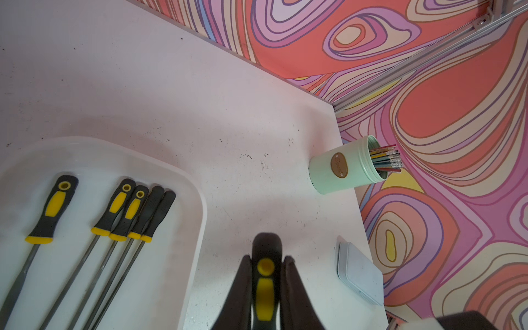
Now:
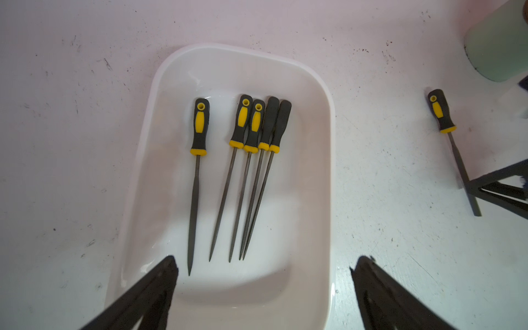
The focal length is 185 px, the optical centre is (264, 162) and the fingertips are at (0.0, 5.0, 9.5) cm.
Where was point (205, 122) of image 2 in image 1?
[64, 204]
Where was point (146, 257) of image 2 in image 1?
out of view
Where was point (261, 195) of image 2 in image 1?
[115, 292]
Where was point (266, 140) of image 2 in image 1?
[139, 229]
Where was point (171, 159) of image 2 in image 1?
out of view
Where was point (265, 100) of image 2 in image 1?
[149, 187]
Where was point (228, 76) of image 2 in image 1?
[111, 162]
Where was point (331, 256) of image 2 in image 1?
out of view
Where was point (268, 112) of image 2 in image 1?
[149, 201]
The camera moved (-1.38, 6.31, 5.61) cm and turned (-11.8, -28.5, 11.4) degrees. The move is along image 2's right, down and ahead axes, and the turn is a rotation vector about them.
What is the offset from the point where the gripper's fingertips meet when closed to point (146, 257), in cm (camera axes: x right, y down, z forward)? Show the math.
Match in image 1: out of view, so can't triangulate
Depth ≈ 17.1 cm
Right of the camera ≈ -11.0 cm
Down from the camera ≈ 8.3 cm
Offset = (right, down, depth) - fingertips = (-11.0, 8.3, 17.1) - (0.0, 5.0, 9.5) = (-11.0, 3.3, 7.6) cm
Between the fingers? no
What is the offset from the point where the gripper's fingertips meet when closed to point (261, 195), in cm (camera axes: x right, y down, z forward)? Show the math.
Match in image 1: (115, 292)
Lens distortion: small, but non-square pixels can throw off triangulation
Depth ≈ 21.2 cm
Right of the camera ≈ -0.4 cm
Down from the camera ≈ 3.6 cm
Offset = (right, down, depth) - fingertips = (-0.4, 3.6, 21.2) - (0.0, 5.0, 9.5) = (-0.4, -1.4, 11.7) cm
Between the fingers? no
